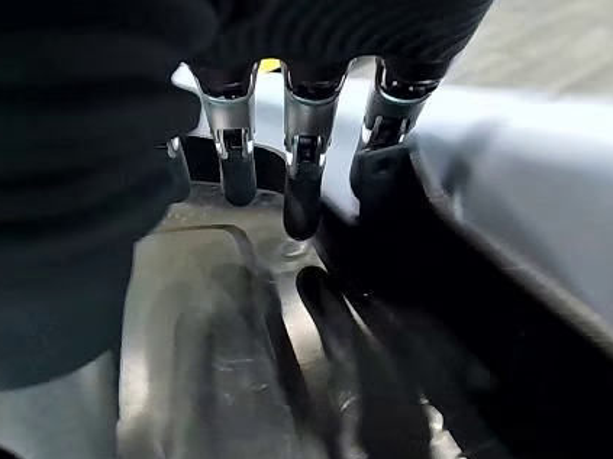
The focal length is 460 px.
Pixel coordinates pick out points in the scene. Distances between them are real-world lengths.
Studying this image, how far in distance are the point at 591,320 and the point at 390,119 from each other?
0.07 meters

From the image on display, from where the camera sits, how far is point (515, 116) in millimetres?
123

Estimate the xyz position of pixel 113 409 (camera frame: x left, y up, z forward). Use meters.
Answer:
(0.035, -0.033, 0.080)

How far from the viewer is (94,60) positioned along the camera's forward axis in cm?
4.9

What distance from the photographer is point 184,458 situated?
0.12 m

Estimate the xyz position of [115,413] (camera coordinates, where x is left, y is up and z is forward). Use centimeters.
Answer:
(3.6, -3.4, 8.1)

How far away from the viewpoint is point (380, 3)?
0.249 ft

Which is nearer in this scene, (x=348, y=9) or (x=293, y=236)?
(x=348, y=9)

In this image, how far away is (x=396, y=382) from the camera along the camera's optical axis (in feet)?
0.43

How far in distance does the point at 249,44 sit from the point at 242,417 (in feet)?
0.32

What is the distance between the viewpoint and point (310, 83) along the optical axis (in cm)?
12.0

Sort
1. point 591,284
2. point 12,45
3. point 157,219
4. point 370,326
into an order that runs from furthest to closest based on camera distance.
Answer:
point 370,326 > point 591,284 > point 157,219 > point 12,45

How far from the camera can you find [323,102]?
12.5 centimetres

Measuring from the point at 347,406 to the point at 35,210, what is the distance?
10.0cm

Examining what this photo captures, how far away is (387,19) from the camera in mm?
80

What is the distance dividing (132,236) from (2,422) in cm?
3.7

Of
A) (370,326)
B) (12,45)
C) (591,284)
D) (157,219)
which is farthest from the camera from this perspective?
(370,326)

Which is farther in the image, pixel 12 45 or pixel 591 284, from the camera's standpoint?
pixel 591 284

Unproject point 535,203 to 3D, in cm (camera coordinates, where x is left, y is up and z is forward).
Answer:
(-5.5, 0.6, 11.5)

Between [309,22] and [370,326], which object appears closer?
[309,22]

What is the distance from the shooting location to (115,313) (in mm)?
69

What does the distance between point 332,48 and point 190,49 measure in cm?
3.3

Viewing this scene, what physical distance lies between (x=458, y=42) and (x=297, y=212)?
2.87 inches
